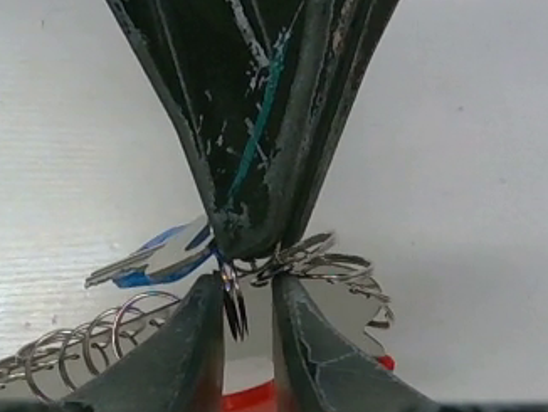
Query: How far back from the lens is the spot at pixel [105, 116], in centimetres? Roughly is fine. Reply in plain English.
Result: About 30 centimeters from the camera.
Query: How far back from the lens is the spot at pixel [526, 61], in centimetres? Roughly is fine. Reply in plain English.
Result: About 36 centimeters from the camera.
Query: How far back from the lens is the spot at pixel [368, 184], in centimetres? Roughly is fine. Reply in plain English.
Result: About 31 centimeters from the camera.
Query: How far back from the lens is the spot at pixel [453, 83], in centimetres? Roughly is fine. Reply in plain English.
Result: About 34 centimeters from the camera.
